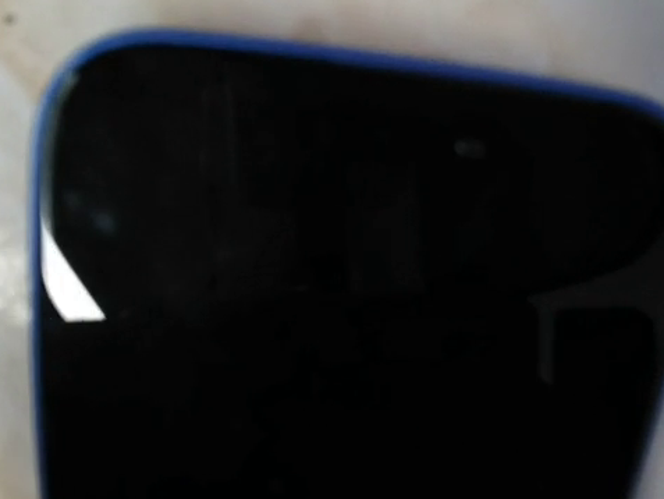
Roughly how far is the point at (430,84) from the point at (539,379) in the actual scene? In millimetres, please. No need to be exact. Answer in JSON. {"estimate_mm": 37}
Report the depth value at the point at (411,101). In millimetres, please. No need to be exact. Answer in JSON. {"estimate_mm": 72}
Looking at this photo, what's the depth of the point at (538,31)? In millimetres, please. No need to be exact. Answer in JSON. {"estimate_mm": 73}
